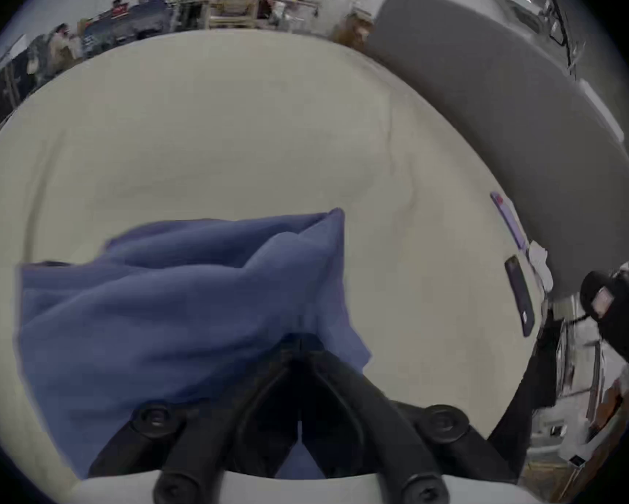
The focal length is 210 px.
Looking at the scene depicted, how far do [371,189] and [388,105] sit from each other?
33.5 cm

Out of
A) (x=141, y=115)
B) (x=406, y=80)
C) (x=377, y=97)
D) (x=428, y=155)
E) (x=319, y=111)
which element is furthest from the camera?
(x=406, y=80)

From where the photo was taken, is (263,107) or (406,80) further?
(406,80)

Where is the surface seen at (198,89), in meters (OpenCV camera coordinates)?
(-0.179, -0.254, 0.224)

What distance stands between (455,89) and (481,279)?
71.8 cm

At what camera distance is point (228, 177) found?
17.9 centimetres

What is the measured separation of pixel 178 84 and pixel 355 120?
30.9 centimetres

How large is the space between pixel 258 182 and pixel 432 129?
0.52m

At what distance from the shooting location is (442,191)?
0.985 feet

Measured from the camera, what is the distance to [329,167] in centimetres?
22.4

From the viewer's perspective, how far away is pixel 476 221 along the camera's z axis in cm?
31.2

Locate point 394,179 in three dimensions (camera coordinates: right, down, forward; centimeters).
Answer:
(11.0, -9.8, 25.9)

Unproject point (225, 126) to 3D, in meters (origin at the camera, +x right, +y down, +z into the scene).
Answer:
(-0.105, -0.151, 0.205)

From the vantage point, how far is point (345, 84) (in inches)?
14.94

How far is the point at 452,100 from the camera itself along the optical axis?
51.8 centimetres

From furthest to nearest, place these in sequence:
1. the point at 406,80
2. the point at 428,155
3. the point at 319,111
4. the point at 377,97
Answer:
the point at 406,80 → the point at 377,97 → the point at 428,155 → the point at 319,111

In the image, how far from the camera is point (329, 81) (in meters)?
0.36

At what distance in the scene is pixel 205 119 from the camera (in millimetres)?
201

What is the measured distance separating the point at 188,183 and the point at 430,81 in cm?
93.5

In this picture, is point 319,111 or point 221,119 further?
point 319,111

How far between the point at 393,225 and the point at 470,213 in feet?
0.72

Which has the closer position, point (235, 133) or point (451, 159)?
point (235, 133)

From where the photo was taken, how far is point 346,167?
0.23 meters
